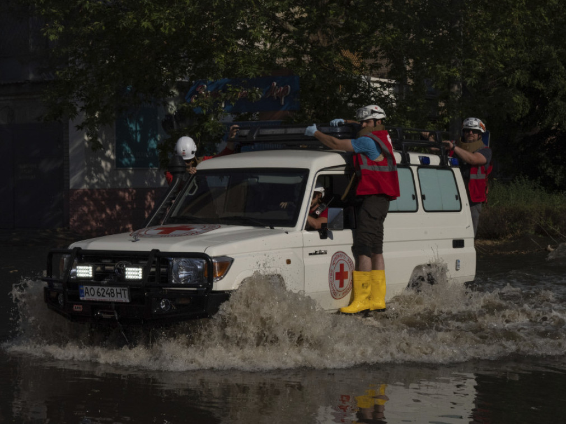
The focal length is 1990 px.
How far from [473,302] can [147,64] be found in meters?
14.2

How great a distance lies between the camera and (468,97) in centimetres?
3553

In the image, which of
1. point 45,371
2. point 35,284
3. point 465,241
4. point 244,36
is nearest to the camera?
point 45,371

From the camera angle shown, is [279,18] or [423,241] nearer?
[423,241]

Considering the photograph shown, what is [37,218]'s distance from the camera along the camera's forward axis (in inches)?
1930

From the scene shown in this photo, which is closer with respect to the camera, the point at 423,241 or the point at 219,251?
the point at 219,251

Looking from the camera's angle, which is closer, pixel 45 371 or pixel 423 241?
pixel 45 371

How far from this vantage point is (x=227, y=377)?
14.6 metres

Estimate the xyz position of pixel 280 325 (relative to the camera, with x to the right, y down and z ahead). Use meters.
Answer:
(-0.02, 0.90, 15.76)

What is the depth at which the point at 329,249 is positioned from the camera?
17.8m

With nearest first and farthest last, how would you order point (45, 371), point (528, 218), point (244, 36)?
point (45, 371) < point (244, 36) < point (528, 218)

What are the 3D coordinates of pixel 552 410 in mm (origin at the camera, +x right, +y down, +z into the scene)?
(1748, 1289, 12860)

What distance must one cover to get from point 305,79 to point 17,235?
1407cm

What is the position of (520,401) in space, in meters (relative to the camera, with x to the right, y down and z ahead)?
(1.59, 1.27, 13.29)

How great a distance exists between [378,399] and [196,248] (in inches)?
108

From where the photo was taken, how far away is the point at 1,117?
4990cm

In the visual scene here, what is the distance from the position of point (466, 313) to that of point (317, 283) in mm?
3777

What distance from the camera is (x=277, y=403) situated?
12.9m

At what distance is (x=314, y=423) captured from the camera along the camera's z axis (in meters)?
11.8

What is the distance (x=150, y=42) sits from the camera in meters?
32.6

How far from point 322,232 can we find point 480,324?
103 inches

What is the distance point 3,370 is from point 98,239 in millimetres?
1801

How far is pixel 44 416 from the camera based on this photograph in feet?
39.9
